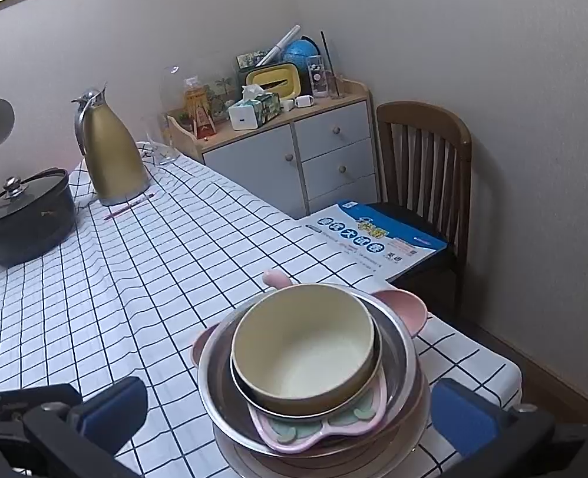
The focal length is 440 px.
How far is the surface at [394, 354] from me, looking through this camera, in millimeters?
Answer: 355 mm
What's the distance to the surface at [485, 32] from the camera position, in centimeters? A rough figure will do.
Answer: 89 cm
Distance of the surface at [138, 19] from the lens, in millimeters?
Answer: 1224 mm
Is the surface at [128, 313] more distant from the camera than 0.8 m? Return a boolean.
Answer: False
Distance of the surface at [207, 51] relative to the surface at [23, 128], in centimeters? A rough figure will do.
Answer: 66 cm
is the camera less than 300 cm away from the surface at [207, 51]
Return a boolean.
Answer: True
